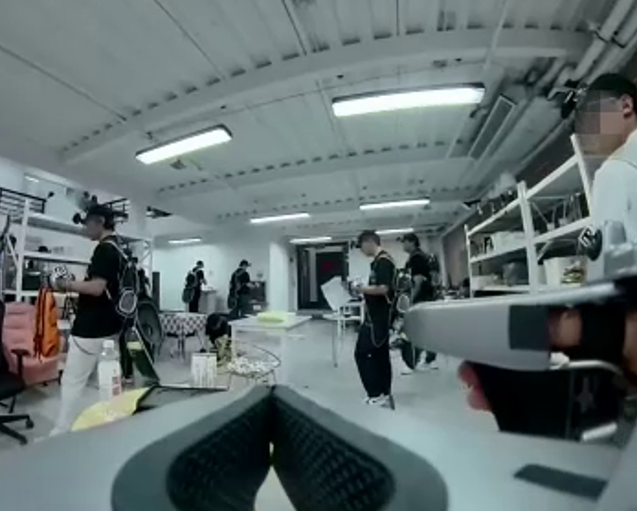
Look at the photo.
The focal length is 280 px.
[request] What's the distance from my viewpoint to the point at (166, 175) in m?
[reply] 3.77m, roughly.
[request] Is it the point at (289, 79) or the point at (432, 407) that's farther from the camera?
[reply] I think the point at (432, 407).
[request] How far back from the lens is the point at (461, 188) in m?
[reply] 5.02m from the camera.
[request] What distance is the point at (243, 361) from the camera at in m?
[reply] 2.14m or so.
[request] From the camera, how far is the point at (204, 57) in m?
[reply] I'd say 1.79m.
